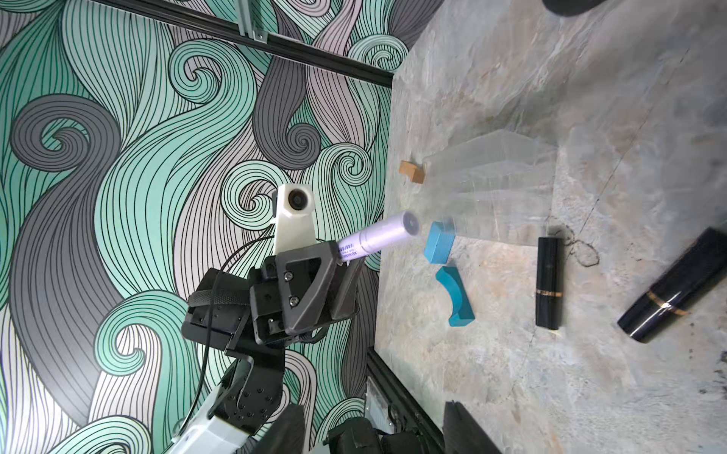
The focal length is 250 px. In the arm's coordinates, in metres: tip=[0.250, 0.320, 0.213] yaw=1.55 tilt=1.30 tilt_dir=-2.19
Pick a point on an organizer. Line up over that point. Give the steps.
Organizer: at (491, 188)
Where the gripper would land: (681, 324)
Offset right in the image ≈ -0.153 m
Offset up in the image ≈ 0.116 m
Image right, in the arm's axes = (cos(yaw), sin(yaw)) = (cos(1.55), sin(1.55)) = (0.021, 1.000)
Image up, in the arm's axes = (-sin(yaw), cos(yaw)) = (-1.000, 0.021)
Move = offset right × image right + offset up × image up = -0.153 × (0.021, 1.000) + 0.116 × (-1.000, 0.021) = (-0.119, -0.151) m
Goal = tip + move = (0.250, 0.320) + (-0.119, -0.151) = (0.131, 0.169) m
Length of the move = √((-0.119)² + (-0.151)²) = 0.192 m
Lined up already (within 0.02 m)? 0.192 ≥ 0.02, so no
